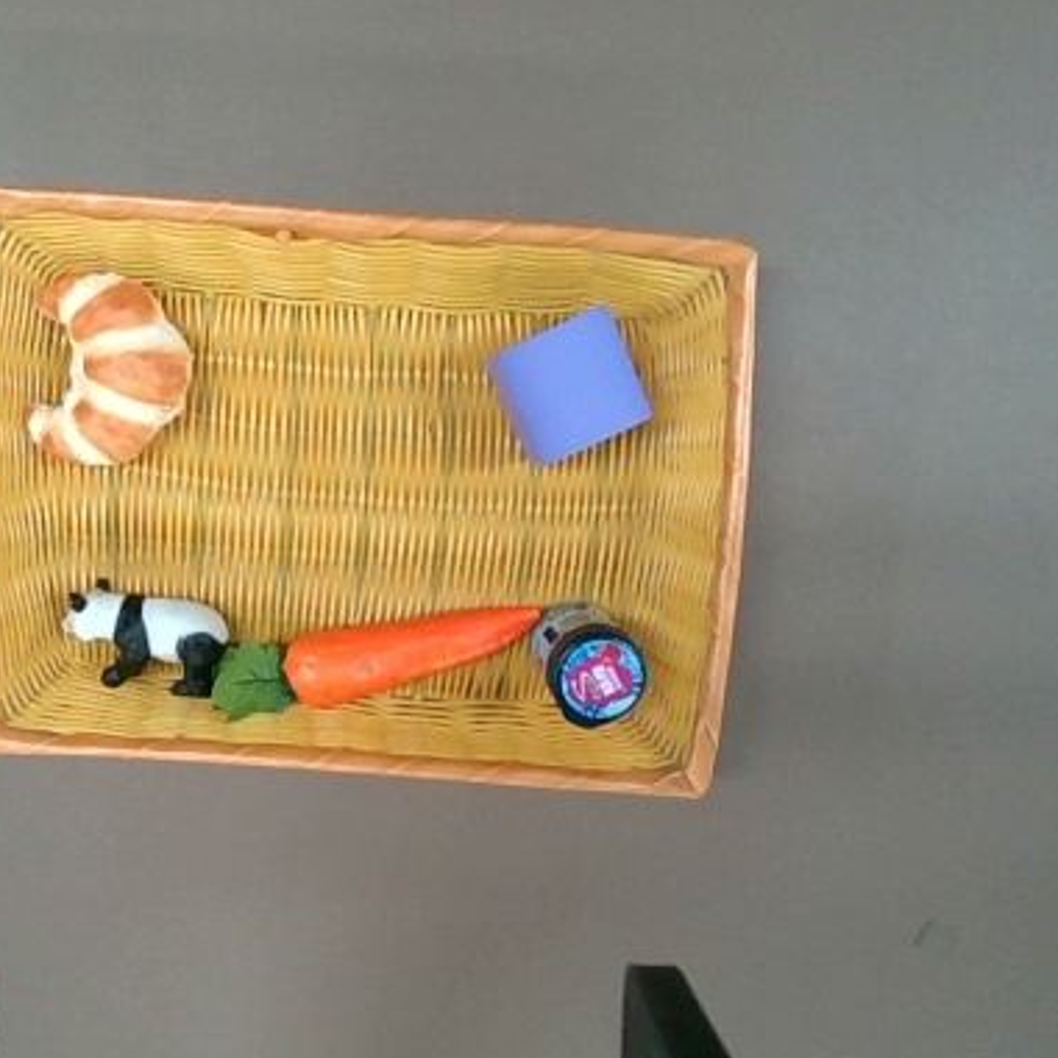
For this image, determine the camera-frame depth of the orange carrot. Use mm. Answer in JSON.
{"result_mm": 592}
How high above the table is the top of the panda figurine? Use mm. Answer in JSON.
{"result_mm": 38}
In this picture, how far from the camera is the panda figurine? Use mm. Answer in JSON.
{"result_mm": 588}
